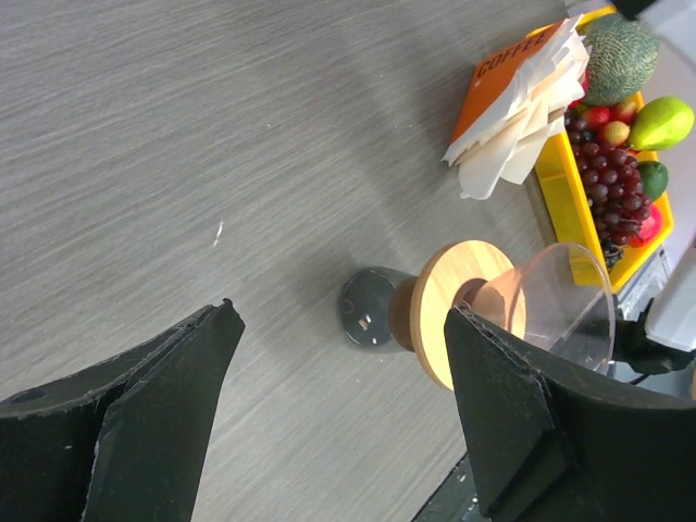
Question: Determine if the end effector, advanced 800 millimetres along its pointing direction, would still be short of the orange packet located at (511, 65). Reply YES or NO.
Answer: NO.

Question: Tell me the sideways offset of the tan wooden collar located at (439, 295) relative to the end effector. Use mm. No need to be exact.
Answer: 70 millimetres to the right.

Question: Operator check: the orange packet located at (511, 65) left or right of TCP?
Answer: Right.

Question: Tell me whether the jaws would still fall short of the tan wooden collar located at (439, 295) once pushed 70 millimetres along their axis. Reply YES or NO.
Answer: YES.

